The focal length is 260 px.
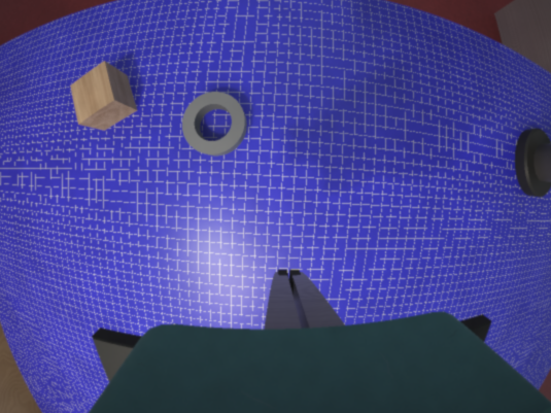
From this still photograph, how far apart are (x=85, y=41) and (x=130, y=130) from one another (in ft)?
0.46

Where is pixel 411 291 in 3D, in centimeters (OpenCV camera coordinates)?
(14.5, 9.2, 24.8)

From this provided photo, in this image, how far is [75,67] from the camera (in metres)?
0.21

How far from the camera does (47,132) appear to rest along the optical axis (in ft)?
0.72

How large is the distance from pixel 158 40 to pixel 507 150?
41.6 centimetres

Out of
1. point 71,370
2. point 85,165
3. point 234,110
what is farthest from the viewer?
point 71,370

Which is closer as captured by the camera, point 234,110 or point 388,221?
point 234,110

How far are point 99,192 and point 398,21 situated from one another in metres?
0.36

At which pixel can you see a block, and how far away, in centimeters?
(102, 97), 17.7 centimeters

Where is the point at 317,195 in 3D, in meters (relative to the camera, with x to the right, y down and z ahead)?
(0.038, -0.010, 0.233)

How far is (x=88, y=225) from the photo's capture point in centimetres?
23.4

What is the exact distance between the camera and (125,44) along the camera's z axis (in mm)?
210

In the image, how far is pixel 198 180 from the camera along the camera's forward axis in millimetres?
230

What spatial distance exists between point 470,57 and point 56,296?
59.1 cm

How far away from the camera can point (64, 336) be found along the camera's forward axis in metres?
0.25

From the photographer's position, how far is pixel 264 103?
222 mm

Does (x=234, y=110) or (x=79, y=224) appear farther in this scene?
(x=79, y=224)

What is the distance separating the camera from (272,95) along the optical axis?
22.2 cm
